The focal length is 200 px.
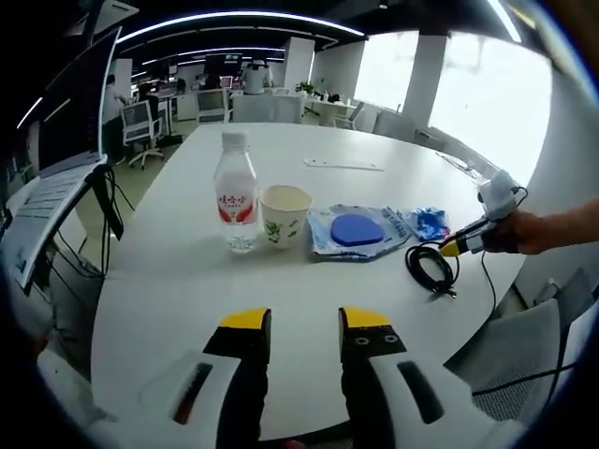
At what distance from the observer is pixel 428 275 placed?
0.933 feet

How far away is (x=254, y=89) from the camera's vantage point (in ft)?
7.172

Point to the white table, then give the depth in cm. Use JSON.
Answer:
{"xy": [309, 282], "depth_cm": 26.5}

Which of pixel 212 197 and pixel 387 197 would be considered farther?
pixel 387 197

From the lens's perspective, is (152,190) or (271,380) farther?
(152,190)

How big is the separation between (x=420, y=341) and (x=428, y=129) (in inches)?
121.45

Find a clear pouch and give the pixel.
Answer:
[357,231]

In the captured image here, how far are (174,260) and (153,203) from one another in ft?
0.629

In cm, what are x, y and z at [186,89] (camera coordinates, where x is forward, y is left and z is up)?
(385.2, 335.0, 376.8)

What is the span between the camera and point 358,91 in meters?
3.684

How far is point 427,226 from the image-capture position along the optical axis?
395mm

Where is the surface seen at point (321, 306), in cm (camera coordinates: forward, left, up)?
(23.8, -2.1, -10.7)

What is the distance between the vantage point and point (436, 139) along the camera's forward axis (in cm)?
201.4

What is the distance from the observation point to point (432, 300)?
0.256m

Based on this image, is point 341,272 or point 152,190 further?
point 152,190

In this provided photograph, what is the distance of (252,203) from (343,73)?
18.253 feet

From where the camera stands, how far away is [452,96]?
68.36 inches

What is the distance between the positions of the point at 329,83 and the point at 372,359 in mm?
6288

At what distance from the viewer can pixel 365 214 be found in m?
0.393
